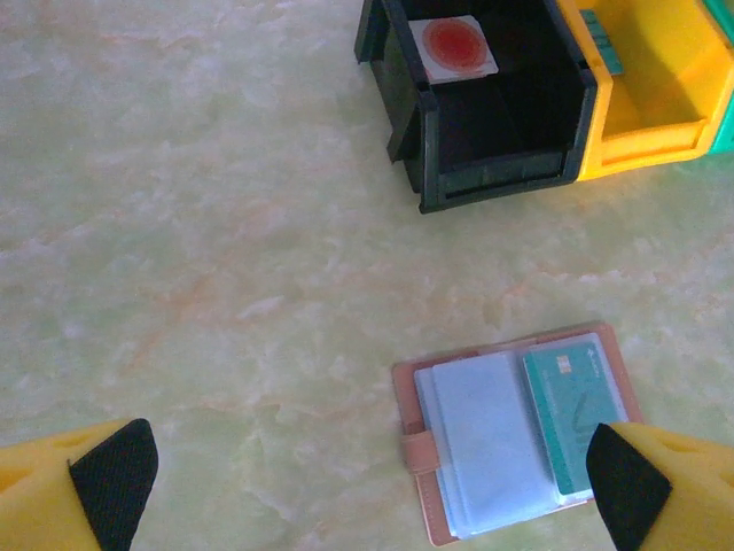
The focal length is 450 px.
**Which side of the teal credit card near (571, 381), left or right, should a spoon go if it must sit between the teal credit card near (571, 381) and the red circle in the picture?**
left

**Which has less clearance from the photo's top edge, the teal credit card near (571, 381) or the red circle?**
the red circle

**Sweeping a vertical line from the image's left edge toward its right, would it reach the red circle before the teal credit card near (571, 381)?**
yes

